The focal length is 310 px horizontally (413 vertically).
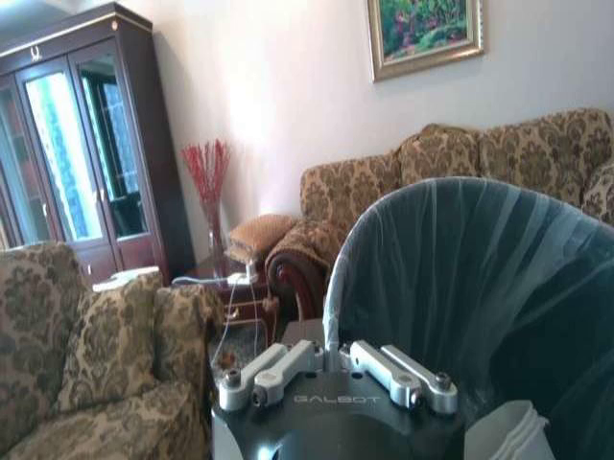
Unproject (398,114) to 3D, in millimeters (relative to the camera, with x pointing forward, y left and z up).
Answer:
(2457, -690, 695)

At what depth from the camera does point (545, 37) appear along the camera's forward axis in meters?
2.211

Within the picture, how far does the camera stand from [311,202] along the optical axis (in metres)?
2.347

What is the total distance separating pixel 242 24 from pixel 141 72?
85.7cm

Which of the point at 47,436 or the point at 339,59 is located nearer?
the point at 47,436

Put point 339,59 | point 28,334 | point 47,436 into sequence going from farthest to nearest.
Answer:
point 339,59 > point 28,334 > point 47,436

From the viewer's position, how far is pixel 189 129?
9.081ft

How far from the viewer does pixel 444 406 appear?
4.98 inches

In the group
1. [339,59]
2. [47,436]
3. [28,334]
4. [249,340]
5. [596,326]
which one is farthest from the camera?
[339,59]

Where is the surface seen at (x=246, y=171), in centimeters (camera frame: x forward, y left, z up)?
(273.8, 57.0, 40.1)

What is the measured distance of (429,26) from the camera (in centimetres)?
231.5

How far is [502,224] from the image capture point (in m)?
0.239

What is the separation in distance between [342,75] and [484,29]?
41.54 inches

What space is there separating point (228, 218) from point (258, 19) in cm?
128.4

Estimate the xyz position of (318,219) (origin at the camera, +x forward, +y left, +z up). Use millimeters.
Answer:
(2336, -59, 68)

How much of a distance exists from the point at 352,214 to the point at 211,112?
143.7 cm

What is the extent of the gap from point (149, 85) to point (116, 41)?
32.6 cm

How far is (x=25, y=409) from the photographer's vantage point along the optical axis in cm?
121.3

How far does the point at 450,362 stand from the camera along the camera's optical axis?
10.34 inches

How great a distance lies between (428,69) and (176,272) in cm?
239.3

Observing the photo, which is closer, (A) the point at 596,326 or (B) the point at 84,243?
(A) the point at 596,326

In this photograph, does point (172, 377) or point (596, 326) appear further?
point (172, 377)

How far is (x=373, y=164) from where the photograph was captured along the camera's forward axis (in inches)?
89.24
